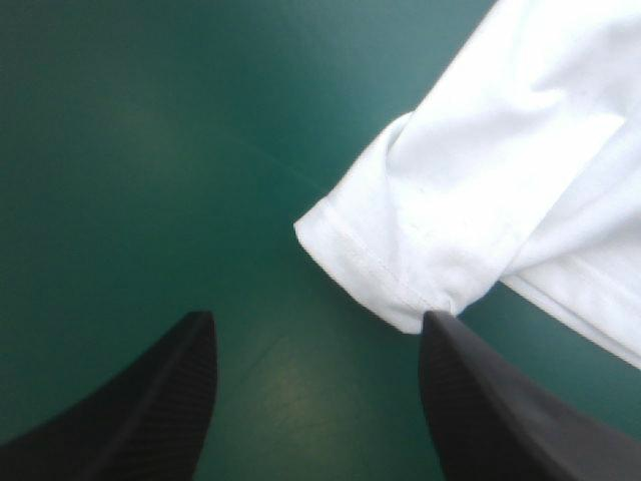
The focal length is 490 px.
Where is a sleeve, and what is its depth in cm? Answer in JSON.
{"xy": [433, 212], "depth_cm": 23.4}
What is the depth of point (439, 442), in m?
0.10
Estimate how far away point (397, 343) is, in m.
0.24
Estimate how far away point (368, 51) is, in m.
0.25
